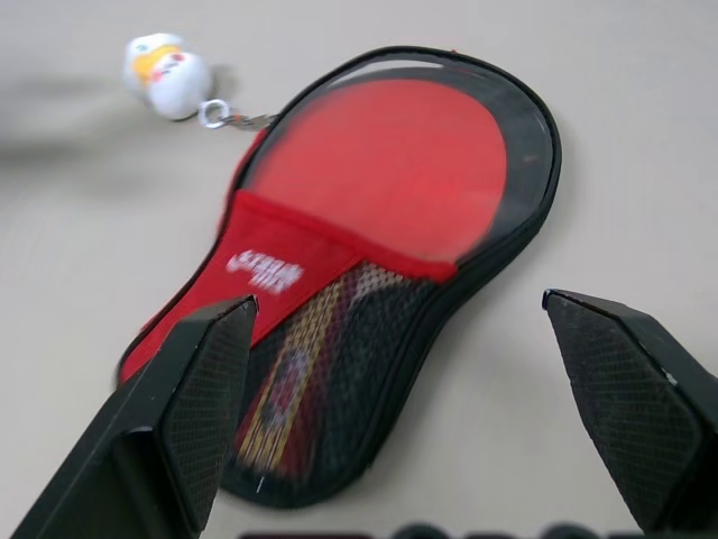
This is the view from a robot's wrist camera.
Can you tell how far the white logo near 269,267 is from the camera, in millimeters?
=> 205 mm.
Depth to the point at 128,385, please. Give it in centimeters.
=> Around 6.5 cm.
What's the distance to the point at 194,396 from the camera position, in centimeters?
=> Approximately 6.8 cm.
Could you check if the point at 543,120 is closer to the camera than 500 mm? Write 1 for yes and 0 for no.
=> 1
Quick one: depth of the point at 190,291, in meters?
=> That's 0.207 m.
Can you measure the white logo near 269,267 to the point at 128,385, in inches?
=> Around 5.6 in, point to point.
